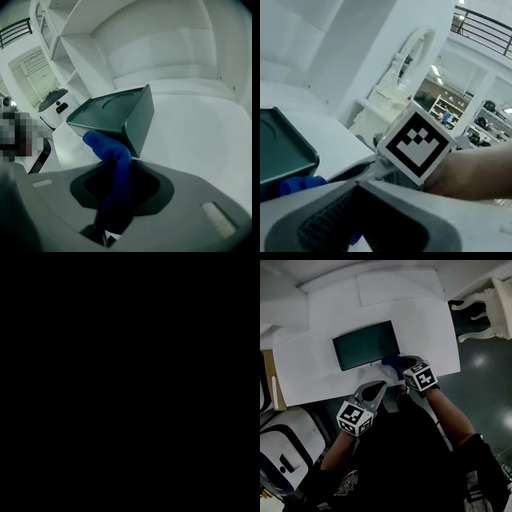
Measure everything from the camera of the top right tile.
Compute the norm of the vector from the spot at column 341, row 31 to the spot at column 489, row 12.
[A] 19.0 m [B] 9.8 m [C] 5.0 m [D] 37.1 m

C

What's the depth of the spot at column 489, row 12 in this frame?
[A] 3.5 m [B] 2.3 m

A

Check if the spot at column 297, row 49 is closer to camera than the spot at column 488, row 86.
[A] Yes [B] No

A

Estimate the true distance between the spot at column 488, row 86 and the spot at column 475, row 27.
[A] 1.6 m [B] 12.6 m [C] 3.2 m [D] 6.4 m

A

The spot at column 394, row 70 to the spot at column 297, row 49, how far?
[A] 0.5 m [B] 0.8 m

B

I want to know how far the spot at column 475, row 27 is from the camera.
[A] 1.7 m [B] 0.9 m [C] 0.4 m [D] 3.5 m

D

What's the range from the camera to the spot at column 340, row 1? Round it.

0.5 m

